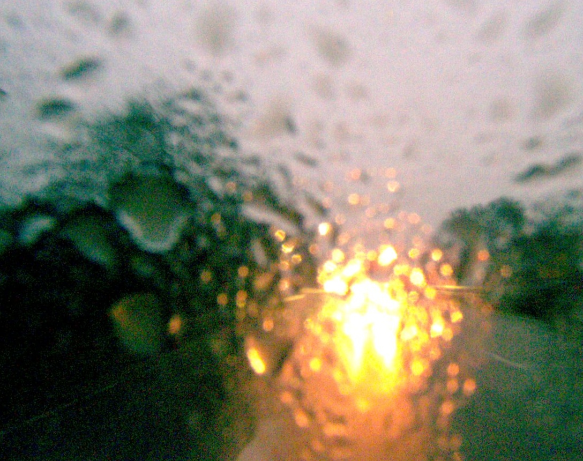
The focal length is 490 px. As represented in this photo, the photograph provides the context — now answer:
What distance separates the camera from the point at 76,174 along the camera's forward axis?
32237 mm

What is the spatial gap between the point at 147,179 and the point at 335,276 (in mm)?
32596

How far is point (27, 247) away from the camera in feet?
61.1

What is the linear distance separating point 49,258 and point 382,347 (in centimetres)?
1394

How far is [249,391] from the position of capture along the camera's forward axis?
295 inches

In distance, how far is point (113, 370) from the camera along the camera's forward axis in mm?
10268

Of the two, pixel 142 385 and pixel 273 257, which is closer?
pixel 142 385

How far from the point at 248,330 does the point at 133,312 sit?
24.9 ft

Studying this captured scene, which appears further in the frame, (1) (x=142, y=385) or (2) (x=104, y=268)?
(2) (x=104, y=268)

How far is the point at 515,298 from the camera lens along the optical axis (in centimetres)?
2175

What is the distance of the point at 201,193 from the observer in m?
39.8

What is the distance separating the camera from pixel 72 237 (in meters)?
19.0

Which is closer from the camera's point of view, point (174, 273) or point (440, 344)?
point (440, 344)

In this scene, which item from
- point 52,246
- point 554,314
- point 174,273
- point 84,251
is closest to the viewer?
point 554,314

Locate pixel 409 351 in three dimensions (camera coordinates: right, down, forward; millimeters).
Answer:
(2742, 2827, 10821)

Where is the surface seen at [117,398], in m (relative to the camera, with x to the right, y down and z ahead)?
(-2.81, 2.77, 7.93)

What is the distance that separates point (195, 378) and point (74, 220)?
1212cm

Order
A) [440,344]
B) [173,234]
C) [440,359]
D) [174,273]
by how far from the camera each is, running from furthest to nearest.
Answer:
[174,273], [173,234], [440,344], [440,359]

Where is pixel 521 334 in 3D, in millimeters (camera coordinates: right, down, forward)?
(6804, 3079, 13555)

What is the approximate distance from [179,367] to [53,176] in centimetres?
2780

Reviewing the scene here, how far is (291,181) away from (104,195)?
1459 inches

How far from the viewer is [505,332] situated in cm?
1419

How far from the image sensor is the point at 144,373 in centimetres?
1039
